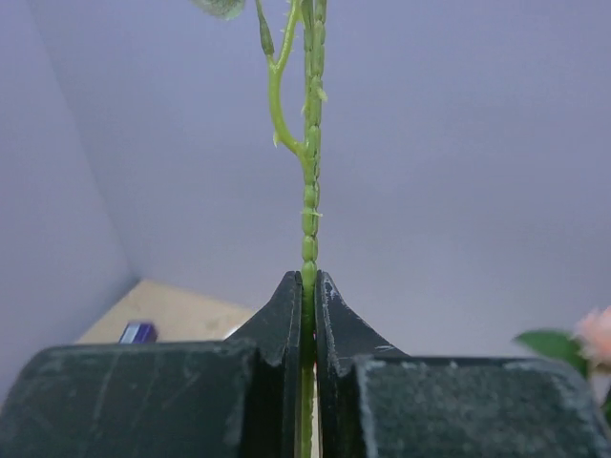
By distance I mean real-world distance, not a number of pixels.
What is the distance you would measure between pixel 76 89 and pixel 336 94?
1.467 feet

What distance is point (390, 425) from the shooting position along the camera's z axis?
0.030 m

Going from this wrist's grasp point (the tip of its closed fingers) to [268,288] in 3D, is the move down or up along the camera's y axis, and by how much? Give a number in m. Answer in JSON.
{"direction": "down", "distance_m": 0.084}

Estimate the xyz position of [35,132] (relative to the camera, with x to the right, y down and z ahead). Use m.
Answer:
(-0.437, -0.162, 0.584)

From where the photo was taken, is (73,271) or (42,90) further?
(73,271)

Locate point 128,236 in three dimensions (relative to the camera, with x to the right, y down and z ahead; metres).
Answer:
(-0.389, 0.003, 0.787)

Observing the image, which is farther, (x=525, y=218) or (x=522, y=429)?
(x=525, y=218)

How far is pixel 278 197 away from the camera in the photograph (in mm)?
574

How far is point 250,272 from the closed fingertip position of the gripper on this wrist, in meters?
0.570

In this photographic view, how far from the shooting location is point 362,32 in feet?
1.293

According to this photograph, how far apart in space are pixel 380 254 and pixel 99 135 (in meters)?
0.519

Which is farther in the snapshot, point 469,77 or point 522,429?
point 469,77

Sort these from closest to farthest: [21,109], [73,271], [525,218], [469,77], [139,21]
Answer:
[469,77] → [525,218] → [139,21] → [21,109] → [73,271]

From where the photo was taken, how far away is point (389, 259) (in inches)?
22.12

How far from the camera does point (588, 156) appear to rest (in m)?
0.382

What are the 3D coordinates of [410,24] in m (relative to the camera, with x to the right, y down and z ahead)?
(0.097, -0.211, 0.372)

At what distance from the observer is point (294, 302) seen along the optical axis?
0.107 m

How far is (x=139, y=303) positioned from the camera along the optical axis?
0.754 meters

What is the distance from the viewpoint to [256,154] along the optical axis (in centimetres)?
54.3

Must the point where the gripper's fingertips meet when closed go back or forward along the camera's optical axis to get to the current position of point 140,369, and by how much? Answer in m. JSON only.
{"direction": "back", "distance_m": 0.117}

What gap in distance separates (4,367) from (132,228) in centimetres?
31.1

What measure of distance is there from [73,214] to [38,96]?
0.201 m

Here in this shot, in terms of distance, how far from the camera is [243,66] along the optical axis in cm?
47.0

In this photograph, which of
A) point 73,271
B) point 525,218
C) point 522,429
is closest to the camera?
point 522,429

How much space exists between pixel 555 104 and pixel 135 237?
750mm

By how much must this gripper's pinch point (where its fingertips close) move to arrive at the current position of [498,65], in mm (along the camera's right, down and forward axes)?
(183, -184, 215)

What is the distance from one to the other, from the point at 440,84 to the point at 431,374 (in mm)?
421
